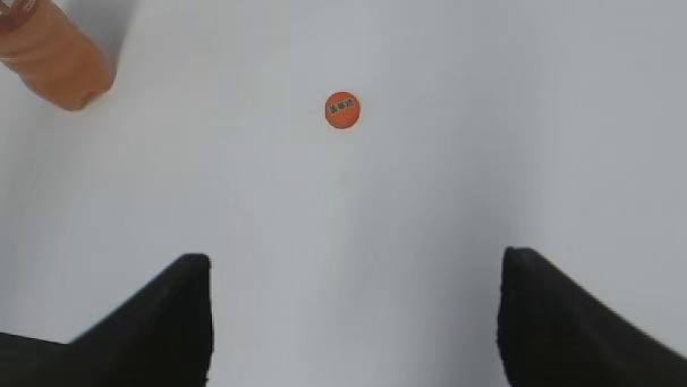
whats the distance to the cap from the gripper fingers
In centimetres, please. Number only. 34.7
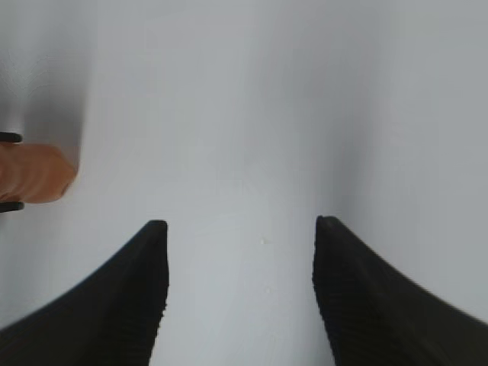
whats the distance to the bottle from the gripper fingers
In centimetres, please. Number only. 30.4
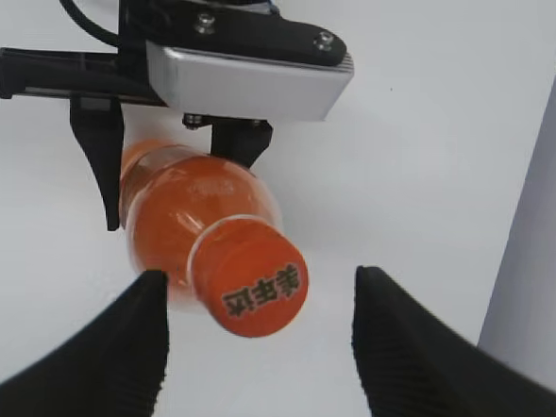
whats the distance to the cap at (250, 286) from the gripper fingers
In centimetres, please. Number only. 0.7
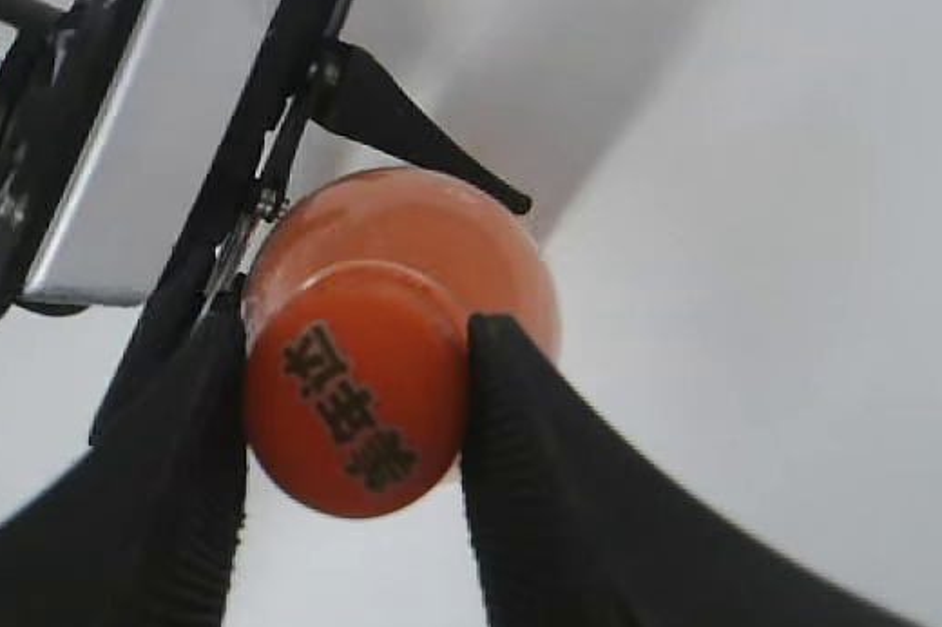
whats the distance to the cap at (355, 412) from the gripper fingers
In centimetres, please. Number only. 1.5
